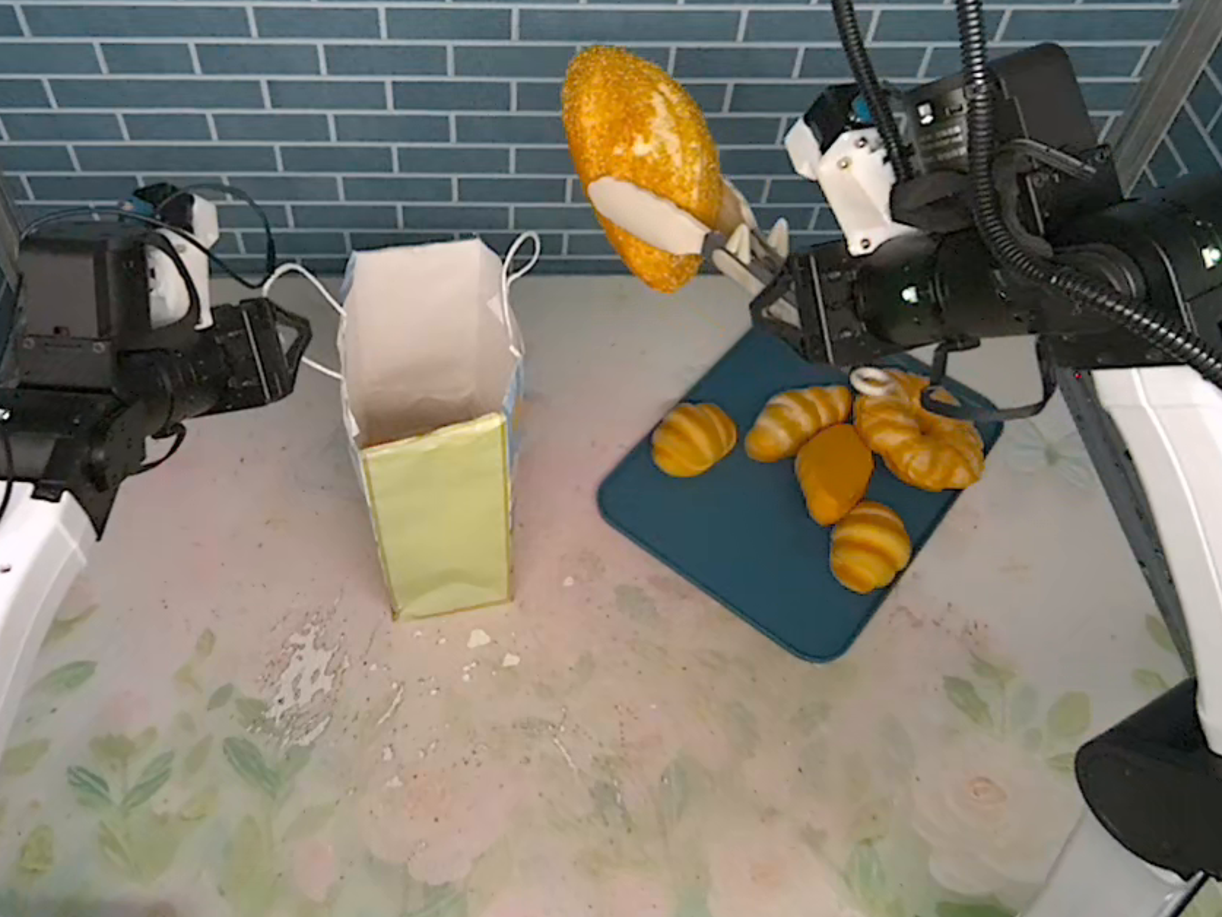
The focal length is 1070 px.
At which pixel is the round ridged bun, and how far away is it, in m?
(692, 441), 1.047 m
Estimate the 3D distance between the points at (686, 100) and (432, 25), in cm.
38.2
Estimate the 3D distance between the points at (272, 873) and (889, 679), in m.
0.54
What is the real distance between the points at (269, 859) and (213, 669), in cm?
17.1
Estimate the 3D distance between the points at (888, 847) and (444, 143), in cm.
77.9
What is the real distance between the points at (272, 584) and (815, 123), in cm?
65.2
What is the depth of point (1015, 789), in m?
0.88
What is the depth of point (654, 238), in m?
0.71
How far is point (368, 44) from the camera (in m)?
1.05
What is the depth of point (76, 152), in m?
1.16
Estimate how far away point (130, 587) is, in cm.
99.4
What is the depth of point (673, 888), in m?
0.83
